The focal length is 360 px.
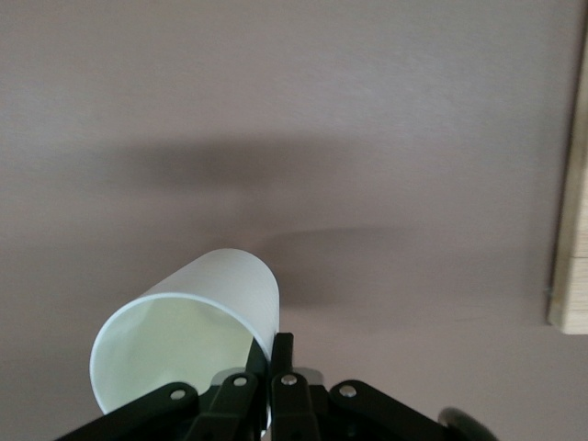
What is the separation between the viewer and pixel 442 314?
0.249m

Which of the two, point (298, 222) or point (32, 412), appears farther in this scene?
point (32, 412)

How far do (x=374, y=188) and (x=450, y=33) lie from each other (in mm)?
100

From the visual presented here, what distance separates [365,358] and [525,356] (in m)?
0.116

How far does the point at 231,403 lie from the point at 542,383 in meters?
0.263

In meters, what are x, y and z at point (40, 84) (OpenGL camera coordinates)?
(-0.160, 0.086, -0.220)

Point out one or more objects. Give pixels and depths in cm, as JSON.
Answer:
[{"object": "board", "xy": [574, 230], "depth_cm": 21.9}]

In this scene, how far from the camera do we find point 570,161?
217 millimetres

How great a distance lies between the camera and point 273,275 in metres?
0.246

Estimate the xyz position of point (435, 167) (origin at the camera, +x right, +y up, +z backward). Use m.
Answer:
(0.088, 0.034, -0.224)

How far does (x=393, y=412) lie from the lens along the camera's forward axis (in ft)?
0.323

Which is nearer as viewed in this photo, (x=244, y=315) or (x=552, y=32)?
(x=244, y=315)

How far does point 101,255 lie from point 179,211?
0.067 meters

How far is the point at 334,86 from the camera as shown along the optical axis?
8.45 inches

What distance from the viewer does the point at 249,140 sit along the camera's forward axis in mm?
224

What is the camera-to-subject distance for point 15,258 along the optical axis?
0.250 meters

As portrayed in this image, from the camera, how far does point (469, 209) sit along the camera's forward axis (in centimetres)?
23.0
